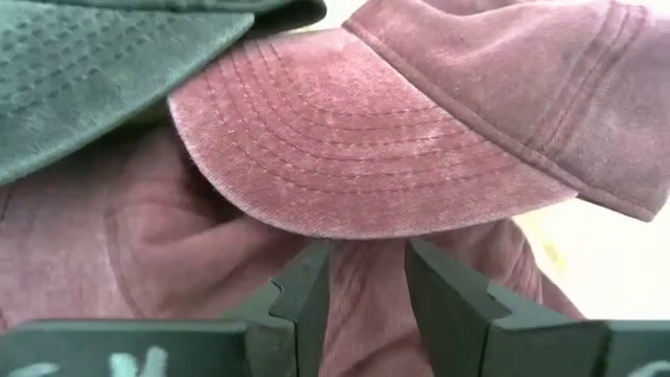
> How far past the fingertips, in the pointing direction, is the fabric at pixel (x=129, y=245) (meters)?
0.019 meters
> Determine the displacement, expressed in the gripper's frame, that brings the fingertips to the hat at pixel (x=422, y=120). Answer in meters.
right by 0.024 meters; up by 0.034 meters; forward by 0.041 meters
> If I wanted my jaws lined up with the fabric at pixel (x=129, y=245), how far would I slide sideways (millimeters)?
left by 91 millimeters
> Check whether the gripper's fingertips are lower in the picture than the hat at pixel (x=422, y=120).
yes
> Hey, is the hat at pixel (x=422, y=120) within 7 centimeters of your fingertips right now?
yes
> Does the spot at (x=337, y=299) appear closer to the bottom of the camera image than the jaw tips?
yes
